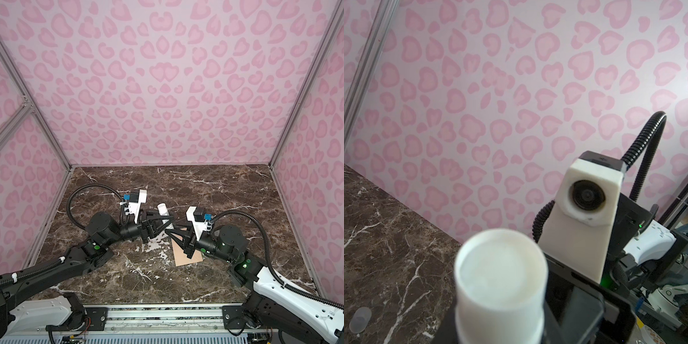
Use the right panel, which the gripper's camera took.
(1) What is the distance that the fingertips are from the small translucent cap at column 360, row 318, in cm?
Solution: My estimate: 5.1 cm.
